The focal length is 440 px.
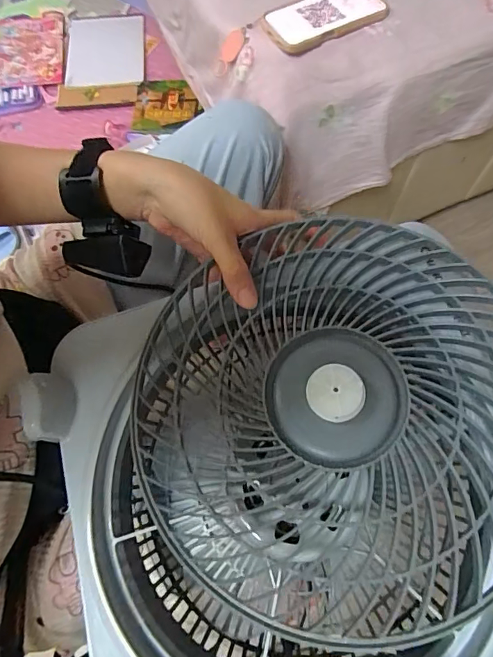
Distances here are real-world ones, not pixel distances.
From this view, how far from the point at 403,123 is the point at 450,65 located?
9.0 cm

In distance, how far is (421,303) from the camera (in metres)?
0.31

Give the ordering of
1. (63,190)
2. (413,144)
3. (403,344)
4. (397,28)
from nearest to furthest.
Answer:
(403,344) < (63,190) < (397,28) < (413,144)

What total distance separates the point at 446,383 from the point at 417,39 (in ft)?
1.61

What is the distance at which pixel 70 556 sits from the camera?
0.40 meters

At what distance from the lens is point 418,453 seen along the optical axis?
277mm

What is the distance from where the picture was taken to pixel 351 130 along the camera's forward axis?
591 millimetres

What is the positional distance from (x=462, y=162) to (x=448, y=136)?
119 mm

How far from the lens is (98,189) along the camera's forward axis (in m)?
0.33

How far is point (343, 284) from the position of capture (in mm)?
322

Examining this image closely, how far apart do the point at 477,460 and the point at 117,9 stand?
1540 millimetres

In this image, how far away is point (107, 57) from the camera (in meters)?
1.32

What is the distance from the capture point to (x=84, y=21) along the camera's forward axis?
1.26 metres

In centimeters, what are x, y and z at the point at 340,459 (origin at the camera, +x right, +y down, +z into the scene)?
(6.2, 8.1, 28.7)

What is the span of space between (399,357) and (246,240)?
14.0cm

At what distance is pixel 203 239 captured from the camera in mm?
314

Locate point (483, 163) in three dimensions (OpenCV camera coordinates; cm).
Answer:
(45.7, -32.3, 79.3)

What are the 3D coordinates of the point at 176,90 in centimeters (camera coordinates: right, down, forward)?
(-17.8, -62.4, 108.5)

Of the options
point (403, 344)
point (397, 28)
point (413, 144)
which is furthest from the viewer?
point (413, 144)

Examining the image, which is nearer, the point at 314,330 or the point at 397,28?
the point at 314,330

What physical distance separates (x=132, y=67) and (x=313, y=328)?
136.2cm

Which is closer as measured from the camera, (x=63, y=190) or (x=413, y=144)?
(x=63, y=190)
